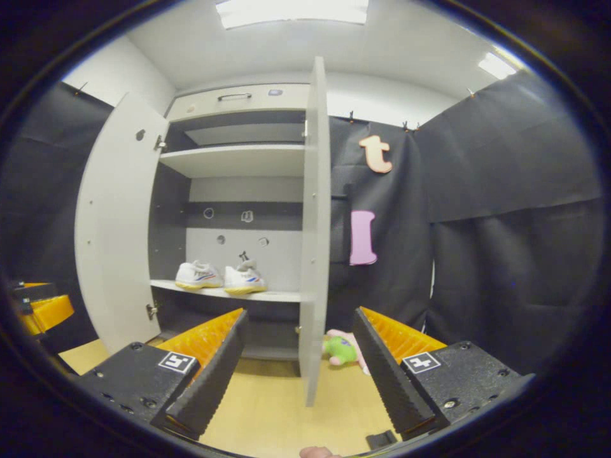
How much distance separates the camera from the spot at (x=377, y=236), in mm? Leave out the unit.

1020

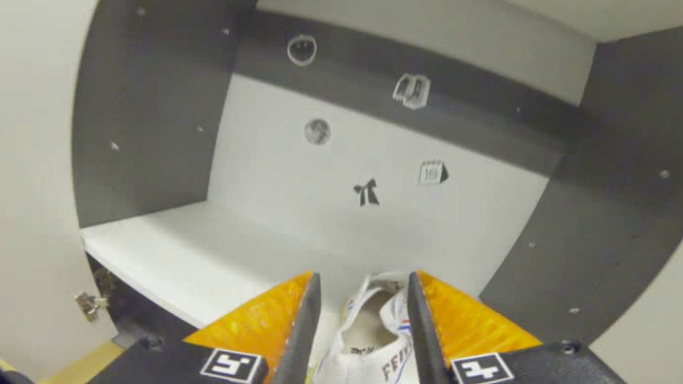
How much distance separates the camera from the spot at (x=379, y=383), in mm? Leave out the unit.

169

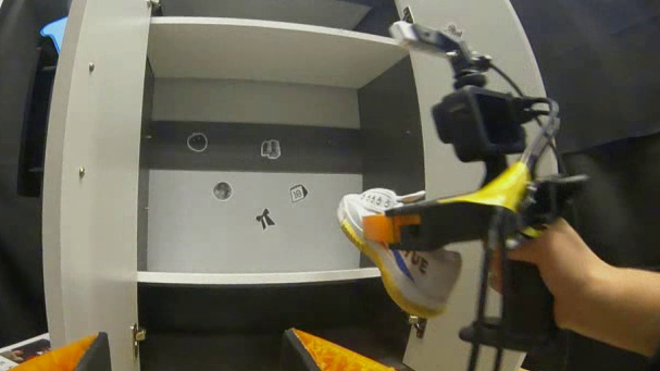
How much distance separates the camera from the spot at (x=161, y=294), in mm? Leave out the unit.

586

